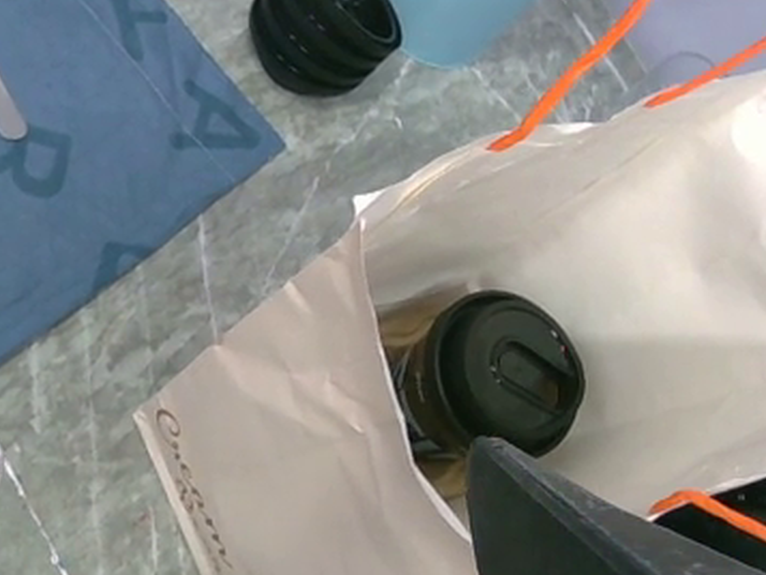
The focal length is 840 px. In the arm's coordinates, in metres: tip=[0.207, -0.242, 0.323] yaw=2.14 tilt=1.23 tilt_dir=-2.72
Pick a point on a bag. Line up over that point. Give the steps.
Bag: at (700, 239)
Spot straight below the gripper: (13, 564)
Gap right in the picture ≈ 0.251 m
Gap up in the picture ≈ 0.134 m
Picture right, in the arm's axes = (cos(yaw), sin(yaw)) = (cos(2.14), sin(2.14)) = (-0.539, 0.842)
Picture up, in the arm's axes = (-sin(yaw), cos(yaw)) = (-0.842, -0.539)
Move = gap right × picture right + gap up × picture up = 0.251 × (-0.539, 0.842) + 0.134 × (-0.842, -0.539) = (-0.248, 0.139) m
Target = tip + move = (0.207, -0.242) + (-0.248, 0.139) = (-0.041, -0.103) m
Length of the move = √((-0.248)² + 0.139²) = 0.284 m
Lined up before moving (within 0.02 m)? 0.284 ≥ 0.02, so no
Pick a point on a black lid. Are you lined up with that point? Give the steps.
Black lid: at (509, 367)
Spot straight below the gripper: (13, 564)
Gap right in the picture ≈ 0.213 m
Gap up in the picture ≈ 0.095 m
Picture right, in the arm's axes = (cos(yaw), sin(yaw)) = (cos(2.14), sin(2.14)) = (-0.539, 0.842)
Picture up, in the arm's axes = (-sin(yaw), cos(yaw)) = (-0.842, -0.539)
Move = gap right × picture right + gap up × picture up = 0.213 × (-0.539, 0.842) + 0.095 × (-0.842, -0.539) = (-0.195, 0.128) m
Target = tip + move = (0.207, -0.242) + (-0.195, 0.128) = (0.012, -0.114) m
Length of the move = √((-0.195)² + 0.128²) = 0.233 m
Lined up (within 0.02 m)? 0.233 ≥ 0.02, so no
